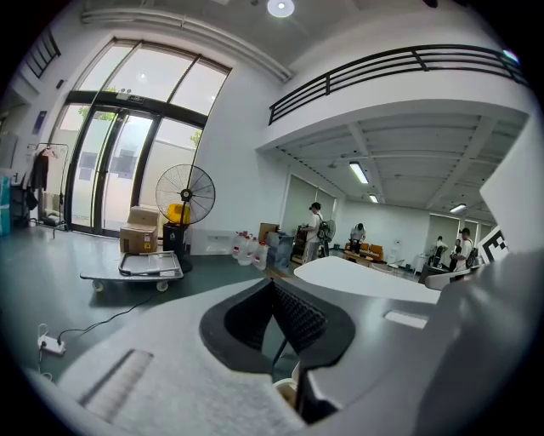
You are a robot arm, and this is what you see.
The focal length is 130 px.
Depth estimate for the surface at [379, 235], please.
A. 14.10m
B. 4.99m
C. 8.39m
B
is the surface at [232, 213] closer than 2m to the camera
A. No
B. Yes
A
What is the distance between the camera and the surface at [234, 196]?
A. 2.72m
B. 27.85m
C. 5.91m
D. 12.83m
A
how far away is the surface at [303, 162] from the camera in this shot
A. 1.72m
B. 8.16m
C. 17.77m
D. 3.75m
D
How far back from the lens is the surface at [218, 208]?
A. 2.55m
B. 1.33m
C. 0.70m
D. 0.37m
A
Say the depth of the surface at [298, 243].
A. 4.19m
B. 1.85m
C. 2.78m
A
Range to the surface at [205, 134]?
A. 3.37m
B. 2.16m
B
